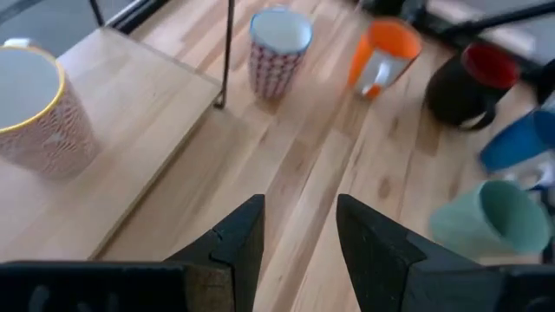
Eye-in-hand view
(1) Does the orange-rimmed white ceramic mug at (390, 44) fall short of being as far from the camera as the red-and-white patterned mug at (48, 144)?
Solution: no
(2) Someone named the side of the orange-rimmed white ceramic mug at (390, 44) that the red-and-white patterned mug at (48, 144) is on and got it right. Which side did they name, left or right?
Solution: left
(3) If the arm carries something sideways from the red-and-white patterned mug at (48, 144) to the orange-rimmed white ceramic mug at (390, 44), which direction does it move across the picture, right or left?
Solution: right
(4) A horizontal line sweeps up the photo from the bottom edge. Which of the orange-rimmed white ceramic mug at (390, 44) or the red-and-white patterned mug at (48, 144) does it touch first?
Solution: the red-and-white patterned mug
